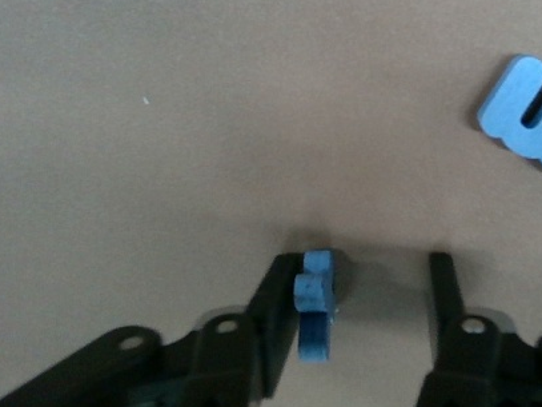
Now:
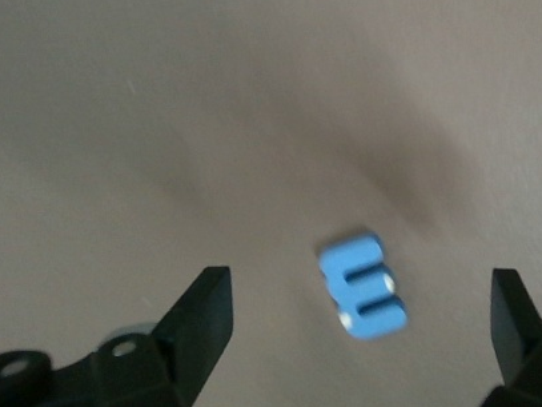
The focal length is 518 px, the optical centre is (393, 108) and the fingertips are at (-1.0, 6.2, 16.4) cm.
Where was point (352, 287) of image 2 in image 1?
[536, 128]
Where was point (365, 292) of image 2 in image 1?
out of view
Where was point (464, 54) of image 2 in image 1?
out of view
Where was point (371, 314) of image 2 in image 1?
out of view
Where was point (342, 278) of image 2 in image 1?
[519, 124]
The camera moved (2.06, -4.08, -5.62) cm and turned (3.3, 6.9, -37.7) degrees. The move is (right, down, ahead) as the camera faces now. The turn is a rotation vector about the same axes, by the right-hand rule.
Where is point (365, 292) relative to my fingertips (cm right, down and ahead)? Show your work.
Match in image 1: out of view, so can't triangulate
Estimated depth ≈ 19.4 cm
Right of the camera = (x − centre x) × depth / focal length = (365 − 393) × 19.4 / 518 = -1.0 cm
Down from the camera = (y − centre y) × depth / focal length = (292 − 108) × 19.4 / 518 = 6.9 cm
Offset = (right, down, depth) − fingertips = (-1.0, 6.9, 19.4) − (-1.0, 6.2, 16.4) = (0.0, 0.7, 3.0) cm
Between the fingers? no
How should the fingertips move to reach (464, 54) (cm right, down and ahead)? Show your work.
Match in image 1: out of view, so can't triangulate
Estimated depth ≈ 19.3 cm
Right of the camera = (x − centre x) × depth / focal length = (464 − 393) × 19.3 / 518 = 2.6 cm
Down from the camera = (y − centre y) × depth / focal length = (54 − 108) × 19.3 / 518 = -2.0 cm
Offset = (right, down, depth) − fingertips = (2.6, -2.0, 19.3) − (-1.0, 6.2, 16.4) = (3.6, -8.2, 2.9) cm
Between the fingers? no
